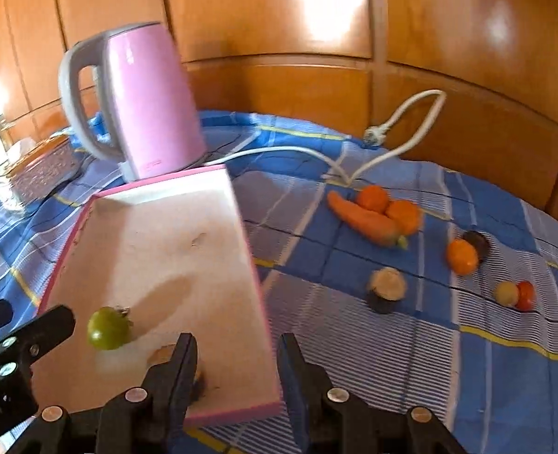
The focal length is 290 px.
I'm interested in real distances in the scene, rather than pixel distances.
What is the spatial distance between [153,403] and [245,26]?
533 millimetres

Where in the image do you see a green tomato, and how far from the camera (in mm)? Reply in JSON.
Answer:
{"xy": [108, 328], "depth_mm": 162}

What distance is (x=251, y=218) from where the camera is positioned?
308 mm

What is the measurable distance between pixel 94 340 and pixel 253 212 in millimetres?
211

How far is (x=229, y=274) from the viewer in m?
0.239

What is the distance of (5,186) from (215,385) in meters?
0.510

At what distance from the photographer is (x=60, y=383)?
144 mm

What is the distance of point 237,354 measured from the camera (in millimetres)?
179

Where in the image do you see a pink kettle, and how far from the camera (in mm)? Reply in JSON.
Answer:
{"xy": [140, 103], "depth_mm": 316}

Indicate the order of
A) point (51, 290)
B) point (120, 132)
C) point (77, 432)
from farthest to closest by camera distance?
point (120, 132) > point (51, 290) > point (77, 432)

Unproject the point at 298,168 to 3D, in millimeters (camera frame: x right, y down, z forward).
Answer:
(28, -80, 385)

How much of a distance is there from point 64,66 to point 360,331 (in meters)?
0.418

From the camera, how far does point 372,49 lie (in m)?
0.375

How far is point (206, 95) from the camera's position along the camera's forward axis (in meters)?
0.517

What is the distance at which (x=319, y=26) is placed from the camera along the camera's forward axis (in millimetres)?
377

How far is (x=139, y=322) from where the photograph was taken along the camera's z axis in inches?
7.76

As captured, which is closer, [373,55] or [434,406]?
[434,406]

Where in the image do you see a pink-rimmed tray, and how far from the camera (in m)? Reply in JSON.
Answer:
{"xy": [243, 238], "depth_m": 0.236}

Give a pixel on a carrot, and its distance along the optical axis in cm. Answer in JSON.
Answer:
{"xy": [363, 219], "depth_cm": 28.4}

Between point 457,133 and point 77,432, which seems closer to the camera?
point 77,432

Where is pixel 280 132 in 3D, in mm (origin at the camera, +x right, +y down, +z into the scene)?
(6, -168, 490)
